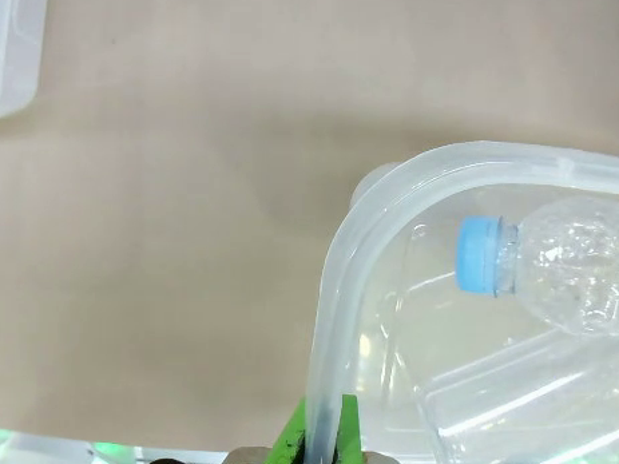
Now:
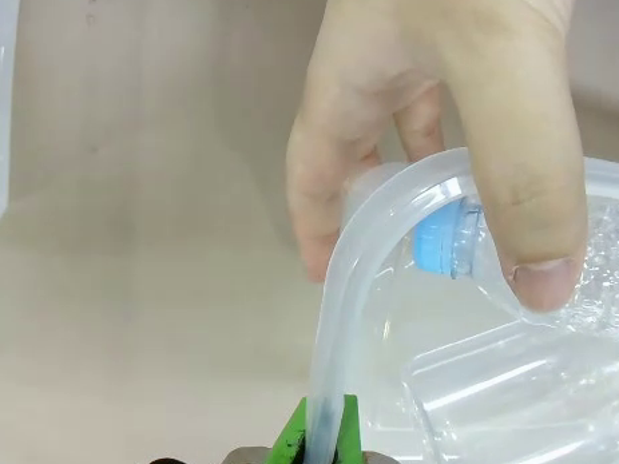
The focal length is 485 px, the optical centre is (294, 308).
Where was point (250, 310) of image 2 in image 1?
[253, 178]
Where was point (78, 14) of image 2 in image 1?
out of view
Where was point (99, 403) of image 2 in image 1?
[110, 299]
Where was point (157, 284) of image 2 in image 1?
[166, 157]
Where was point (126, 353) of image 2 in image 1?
[137, 236]
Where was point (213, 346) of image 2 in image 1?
[220, 221]
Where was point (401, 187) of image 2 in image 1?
moved
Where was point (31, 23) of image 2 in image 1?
out of view
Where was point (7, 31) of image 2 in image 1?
out of view
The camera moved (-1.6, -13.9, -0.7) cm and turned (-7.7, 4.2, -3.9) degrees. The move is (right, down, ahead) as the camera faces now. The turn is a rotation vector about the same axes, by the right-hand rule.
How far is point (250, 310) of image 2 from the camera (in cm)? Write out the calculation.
In image 1: (253, 178)
Lens distortion: small
Without the rotation = (253, 178) rotated by (7.7, -4.2, 3.9) degrees = (226, 100)
Shift in y = 100 − 310 = -210 px
Pixels from centre = 100 − 308 = -208 px
Depth = (focal length × move down − pixels from centre × move ahead) ÷ shift = (485 × (-13.9) − (-208) × (-0.7)) ÷ (-210) = (-6741.5 − 145.6) ÷ (-210) = -6887.1 ÷ (-210) = 32.8 cm
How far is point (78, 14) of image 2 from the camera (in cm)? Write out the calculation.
In image 1: out of view, so can't triangulate
Depth by eye ≈ 21.5 cm
